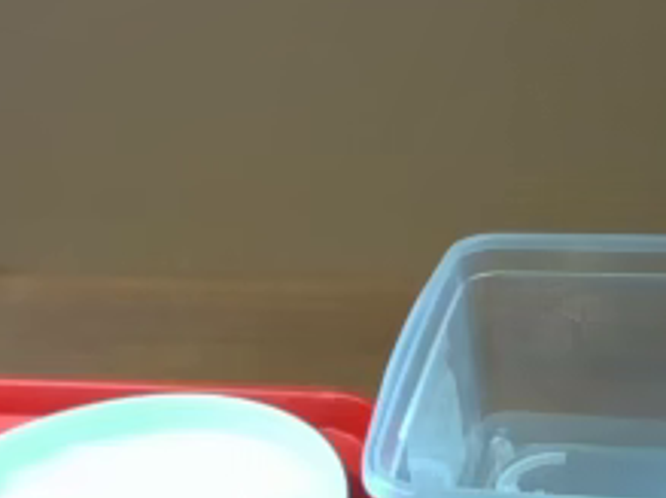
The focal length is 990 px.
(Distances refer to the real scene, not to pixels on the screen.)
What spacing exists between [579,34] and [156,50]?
0.248 m

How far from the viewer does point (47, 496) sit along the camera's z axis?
1.451ft

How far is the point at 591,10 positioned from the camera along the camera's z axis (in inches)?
21.04

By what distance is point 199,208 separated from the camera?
0.649 meters

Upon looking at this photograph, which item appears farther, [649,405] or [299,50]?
[299,50]

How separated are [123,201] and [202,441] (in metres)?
0.241

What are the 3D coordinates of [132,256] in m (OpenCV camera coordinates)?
(-0.127, 0.006, 0.677)

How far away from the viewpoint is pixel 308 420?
47.5 centimetres

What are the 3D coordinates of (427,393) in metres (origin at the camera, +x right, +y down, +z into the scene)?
(0.032, 0.048, 0.327)

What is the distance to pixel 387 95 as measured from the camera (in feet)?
1.921

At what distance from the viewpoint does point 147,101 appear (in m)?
0.629

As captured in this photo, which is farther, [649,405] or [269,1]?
[269,1]

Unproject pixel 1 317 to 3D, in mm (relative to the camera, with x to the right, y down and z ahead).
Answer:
(-197, 43, 637)

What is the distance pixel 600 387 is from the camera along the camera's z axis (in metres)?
0.421

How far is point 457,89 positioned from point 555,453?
236mm

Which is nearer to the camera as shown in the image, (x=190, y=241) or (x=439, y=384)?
(x=439, y=384)

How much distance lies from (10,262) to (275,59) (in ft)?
0.793

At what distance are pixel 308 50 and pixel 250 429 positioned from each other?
23.7 cm

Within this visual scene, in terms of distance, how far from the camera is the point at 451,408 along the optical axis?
370mm

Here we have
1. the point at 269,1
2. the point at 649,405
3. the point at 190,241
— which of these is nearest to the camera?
the point at 649,405

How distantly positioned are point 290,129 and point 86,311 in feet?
0.551

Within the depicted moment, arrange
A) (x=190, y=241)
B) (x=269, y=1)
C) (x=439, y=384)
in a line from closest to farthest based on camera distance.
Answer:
(x=439, y=384) < (x=269, y=1) < (x=190, y=241)

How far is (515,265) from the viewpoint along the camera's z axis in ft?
1.301
